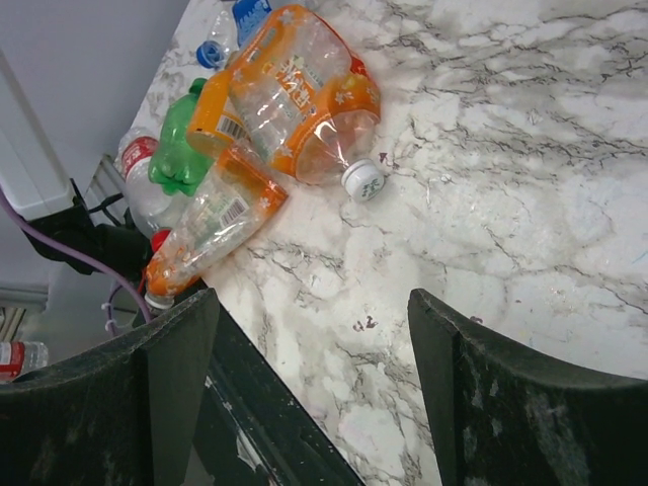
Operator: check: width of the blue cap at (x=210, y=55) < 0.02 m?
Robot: no
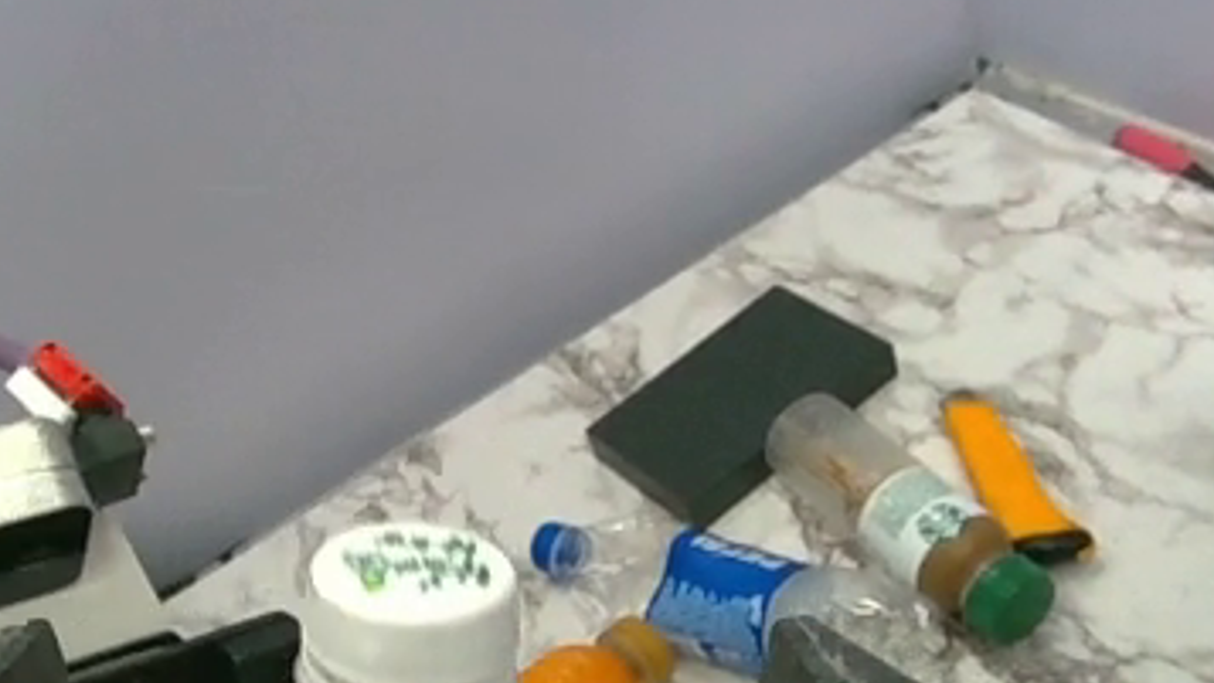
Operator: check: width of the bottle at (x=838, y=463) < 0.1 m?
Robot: yes
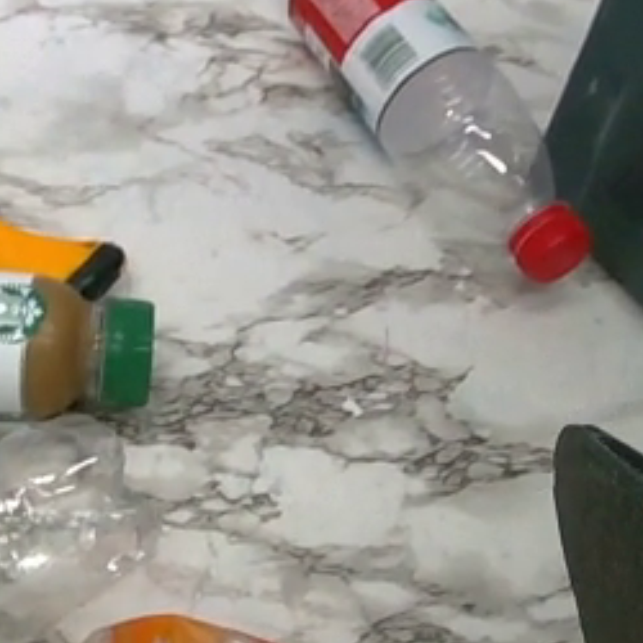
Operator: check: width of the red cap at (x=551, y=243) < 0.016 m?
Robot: no
